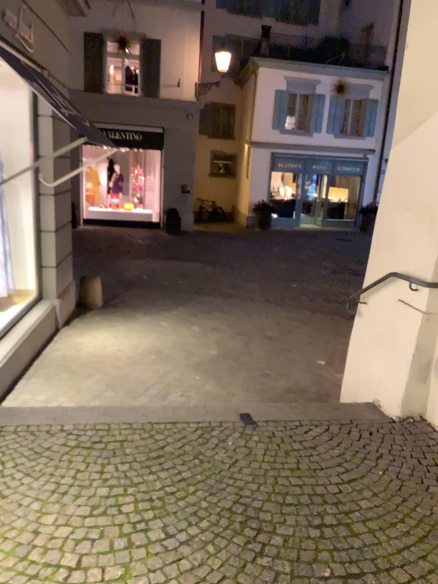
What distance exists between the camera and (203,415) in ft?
9.78

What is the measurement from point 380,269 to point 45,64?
363 cm

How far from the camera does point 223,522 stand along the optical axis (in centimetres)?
197

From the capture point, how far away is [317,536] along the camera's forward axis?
1.93 meters

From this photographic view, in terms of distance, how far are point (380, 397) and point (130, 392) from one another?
204cm

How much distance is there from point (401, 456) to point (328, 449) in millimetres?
378

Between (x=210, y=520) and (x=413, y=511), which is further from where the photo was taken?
(x=413, y=511)

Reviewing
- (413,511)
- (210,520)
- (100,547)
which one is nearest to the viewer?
(100,547)

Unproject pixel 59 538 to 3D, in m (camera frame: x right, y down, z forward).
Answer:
(-0.60, 0.95, 1.84)

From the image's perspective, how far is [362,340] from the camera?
12.1 ft

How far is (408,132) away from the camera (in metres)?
3.27

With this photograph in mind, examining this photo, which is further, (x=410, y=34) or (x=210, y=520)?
(x=410, y=34)

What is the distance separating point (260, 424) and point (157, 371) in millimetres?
1884

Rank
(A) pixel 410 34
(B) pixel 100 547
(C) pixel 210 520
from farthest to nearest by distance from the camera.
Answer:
(A) pixel 410 34 > (C) pixel 210 520 > (B) pixel 100 547

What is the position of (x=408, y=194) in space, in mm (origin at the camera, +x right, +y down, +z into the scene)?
(1255, -605, 3221)

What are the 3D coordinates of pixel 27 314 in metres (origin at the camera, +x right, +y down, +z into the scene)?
(-1.89, 0.29, 4.83)

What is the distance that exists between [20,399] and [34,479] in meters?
1.74

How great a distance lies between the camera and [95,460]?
239 centimetres

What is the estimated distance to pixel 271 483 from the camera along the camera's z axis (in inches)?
89.4

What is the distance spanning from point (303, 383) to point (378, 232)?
173 cm

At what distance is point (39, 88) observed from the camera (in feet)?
10.6

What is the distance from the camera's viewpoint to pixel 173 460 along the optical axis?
8.01ft
